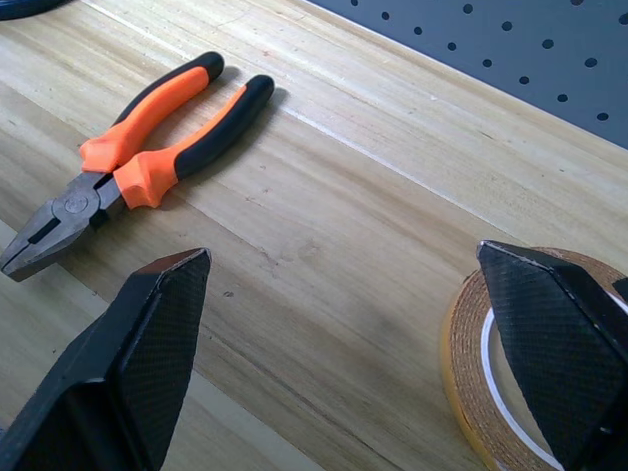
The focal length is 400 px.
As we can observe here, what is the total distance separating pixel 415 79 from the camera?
257 mm

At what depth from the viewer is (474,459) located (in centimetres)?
14.3

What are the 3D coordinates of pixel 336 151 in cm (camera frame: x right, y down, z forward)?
(1.2, -4.6, 21.5)

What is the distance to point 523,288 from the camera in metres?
0.083

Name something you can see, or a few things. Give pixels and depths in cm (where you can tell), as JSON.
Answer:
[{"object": "ring", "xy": [474, 375]}, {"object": "pliers", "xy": [147, 177], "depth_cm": 17.6}]

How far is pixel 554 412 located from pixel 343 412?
3.46 inches

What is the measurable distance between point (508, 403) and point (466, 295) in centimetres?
4.4

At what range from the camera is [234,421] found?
0.141m

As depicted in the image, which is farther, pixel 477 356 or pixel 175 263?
pixel 477 356

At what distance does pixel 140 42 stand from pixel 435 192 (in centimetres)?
20.5

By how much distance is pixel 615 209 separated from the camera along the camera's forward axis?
21.3 centimetres

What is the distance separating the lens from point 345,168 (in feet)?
0.688

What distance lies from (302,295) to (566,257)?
0.125 m

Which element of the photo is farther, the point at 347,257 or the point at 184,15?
the point at 184,15

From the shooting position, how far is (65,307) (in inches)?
6.07

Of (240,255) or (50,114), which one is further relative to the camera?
(50,114)

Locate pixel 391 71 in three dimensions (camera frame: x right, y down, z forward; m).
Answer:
(0.051, -0.108, 0.259)

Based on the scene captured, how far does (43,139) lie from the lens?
19.6 centimetres
